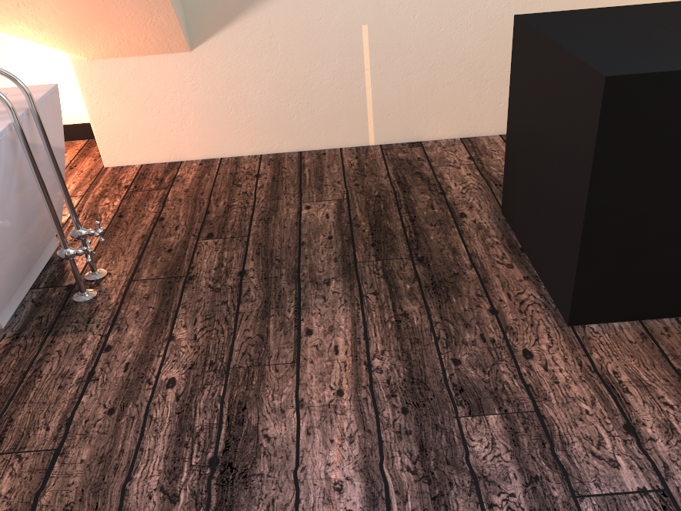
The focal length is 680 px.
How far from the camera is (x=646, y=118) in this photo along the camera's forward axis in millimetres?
1743

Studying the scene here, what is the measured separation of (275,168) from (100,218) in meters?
0.90

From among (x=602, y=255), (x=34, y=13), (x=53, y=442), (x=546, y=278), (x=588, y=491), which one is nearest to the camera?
(x=588, y=491)

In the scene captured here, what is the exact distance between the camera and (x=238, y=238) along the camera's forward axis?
2.82 meters

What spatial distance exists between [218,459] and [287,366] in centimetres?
39

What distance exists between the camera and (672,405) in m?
1.77

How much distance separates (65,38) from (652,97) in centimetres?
264

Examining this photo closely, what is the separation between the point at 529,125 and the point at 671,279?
0.70 meters

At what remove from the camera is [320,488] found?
162 cm

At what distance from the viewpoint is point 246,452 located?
5.72 feet

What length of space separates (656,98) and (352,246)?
49.8 inches

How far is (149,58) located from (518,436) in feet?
8.55

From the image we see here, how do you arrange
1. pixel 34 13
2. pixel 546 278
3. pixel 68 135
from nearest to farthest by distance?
pixel 546 278, pixel 34 13, pixel 68 135

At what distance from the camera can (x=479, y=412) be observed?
181cm

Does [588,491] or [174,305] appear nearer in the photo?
[588,491]

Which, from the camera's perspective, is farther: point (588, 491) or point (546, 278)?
point (546, 278)

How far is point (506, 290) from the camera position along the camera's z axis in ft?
7.60

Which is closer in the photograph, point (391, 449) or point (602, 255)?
point (391, 449)

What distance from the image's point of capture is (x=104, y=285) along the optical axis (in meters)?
2.56

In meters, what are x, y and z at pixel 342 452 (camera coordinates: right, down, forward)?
(0.01, 0.50, 1.72)

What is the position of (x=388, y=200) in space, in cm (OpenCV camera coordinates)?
(21, -24, 304)

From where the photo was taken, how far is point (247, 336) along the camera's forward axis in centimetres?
219

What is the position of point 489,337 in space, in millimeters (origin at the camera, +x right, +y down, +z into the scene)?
(458, 253, 2092)
